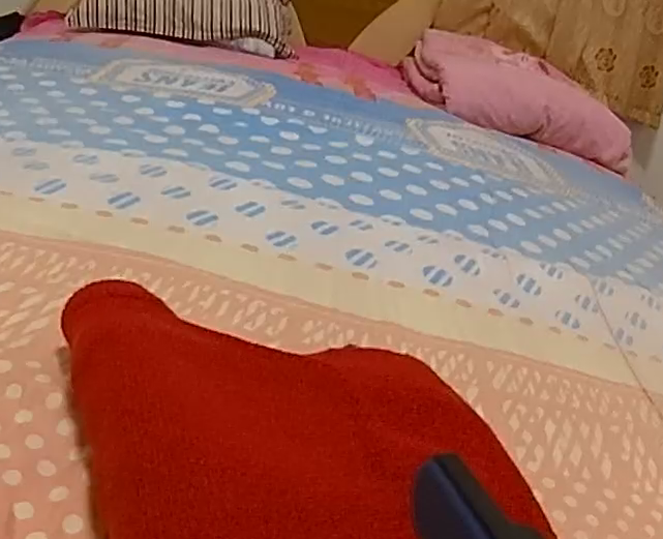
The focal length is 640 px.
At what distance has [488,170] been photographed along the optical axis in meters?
1.023

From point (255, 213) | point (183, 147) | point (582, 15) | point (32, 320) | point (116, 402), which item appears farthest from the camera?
point (582, 15)

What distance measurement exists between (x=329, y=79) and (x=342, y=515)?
1297 millimetres

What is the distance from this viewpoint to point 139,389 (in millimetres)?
261

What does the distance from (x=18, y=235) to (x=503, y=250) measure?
508 mm

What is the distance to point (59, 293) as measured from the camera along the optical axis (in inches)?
15.71

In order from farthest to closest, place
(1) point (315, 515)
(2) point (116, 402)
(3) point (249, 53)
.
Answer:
(3) point (249, 53) > (2) point (116, 402) > (1) point (315, 515)

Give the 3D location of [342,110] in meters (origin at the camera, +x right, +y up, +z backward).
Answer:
(0.029, 0.292, -1.149)

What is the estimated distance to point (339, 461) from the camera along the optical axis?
0.862 feet

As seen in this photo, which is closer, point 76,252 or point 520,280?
point 76,252

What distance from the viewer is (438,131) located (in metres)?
1.214

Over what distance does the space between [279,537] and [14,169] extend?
484 millimetres

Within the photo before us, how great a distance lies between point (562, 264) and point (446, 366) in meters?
0.350

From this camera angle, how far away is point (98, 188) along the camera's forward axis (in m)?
0.555

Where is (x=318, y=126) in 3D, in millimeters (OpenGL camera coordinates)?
(-16, 219, -964)

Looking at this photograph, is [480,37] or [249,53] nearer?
[249,53]

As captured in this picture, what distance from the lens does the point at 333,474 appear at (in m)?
0.254

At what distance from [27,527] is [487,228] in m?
0.640

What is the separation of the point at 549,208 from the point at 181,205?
0.606m

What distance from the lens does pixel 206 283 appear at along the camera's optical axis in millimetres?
457

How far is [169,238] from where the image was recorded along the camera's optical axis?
1.660 feet

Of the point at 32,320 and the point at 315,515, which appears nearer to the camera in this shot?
the point at 315,515

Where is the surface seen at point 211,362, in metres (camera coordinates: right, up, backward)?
(-0.057, -0.044, -0.295)
